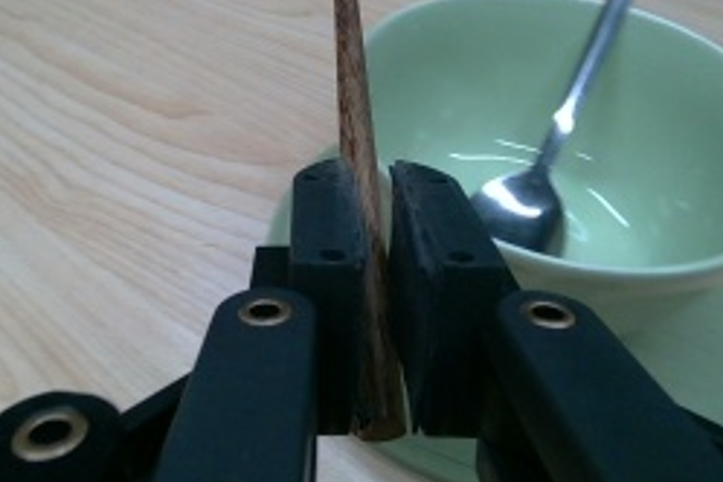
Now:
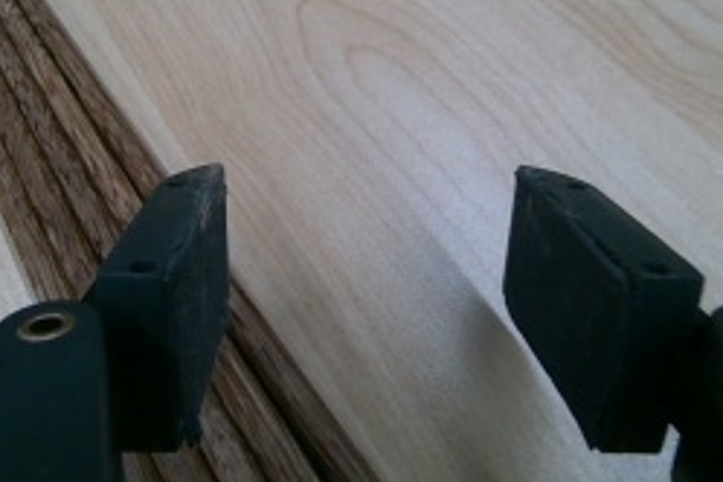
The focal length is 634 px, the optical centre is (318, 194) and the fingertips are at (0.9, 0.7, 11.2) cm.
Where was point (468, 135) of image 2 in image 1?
out of view
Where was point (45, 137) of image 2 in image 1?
out of view
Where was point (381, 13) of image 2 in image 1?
out of view
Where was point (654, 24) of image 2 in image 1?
[50, 179]
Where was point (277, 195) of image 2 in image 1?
out of view
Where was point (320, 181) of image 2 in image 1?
out of view
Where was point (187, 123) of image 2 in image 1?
out of view
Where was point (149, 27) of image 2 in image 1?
out of view
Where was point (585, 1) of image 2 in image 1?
[13, 173]
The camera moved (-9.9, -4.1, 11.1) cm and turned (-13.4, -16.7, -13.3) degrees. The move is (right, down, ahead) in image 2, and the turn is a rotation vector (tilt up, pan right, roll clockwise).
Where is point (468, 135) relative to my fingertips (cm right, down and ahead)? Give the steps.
Same point in image 1: out of view, so can't triangulate
Depth ≈ 13.4 cm
Right of the camera = (x − centre x) × depth / focal length = (468 − 318) × 13.4 / 634 = 3.2 cm
Down from the camera = (y − centre y) × depth / focal length = (135 − 194) × 13.4 / 634 = -1.2 cm
From the fingertips = (right, down, depth) − fingertips = (3.2, -1.2, 13.4) − (0.9, 0.7, 11.2) = (2.3, -1.9, 2.2) cm
Between the fingers? no
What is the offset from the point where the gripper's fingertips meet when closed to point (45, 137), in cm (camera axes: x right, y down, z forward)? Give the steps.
Same point in image 1: out of view, so can't triangulate
Depth ≈ 14.1 cm
Right of the camera = (x − centre x) × depth / focal length = (45 − 318) × 14.1 / 634 = -6.1 cm
Down from the camera = (y − centre y) × depth / focal length = (137 − 194) × 14.1 / 634 = -1.3 cm
From the fingertips = (right, down, depth) − fingertips = (-6.1, -1.3, 14.1) − (0.9, 0.7, 11.2) = (-7.0, -2.0, 2.9) cm
Between the fingers? no
